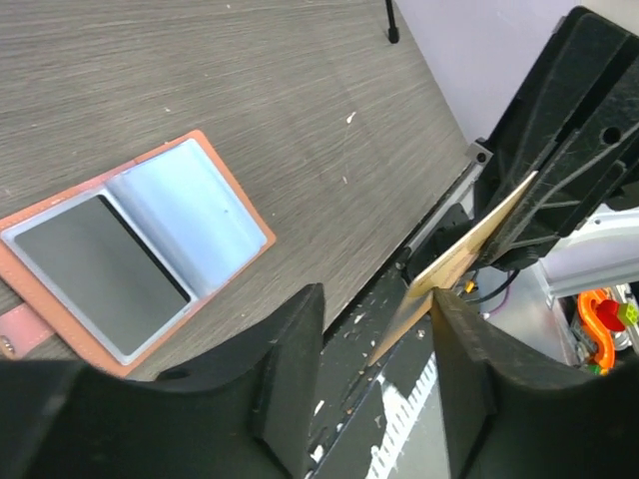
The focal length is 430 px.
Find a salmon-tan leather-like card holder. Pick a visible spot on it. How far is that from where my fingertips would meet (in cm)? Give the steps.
Where the fingertips would meet: pixel (374, 294), depth ≈ 14.9 cm
Salmon-tan leather-like card holder: pixel (120, 253), depth ≈ 26.1 cm
Forward = object depth − fingertip depth = 26.1 − 14.9 = 11.2 cm
Right of the fingertips ≈ -15.7 cm
Down from the fingertips ≈ -1.0 cm
Distance = √(forward² + right² + down²) = √(11.2² + (-15.7)² + (-1.0)²) = 19.3 cm
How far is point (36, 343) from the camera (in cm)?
21.9
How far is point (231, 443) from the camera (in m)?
0.062
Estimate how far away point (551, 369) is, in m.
0.074
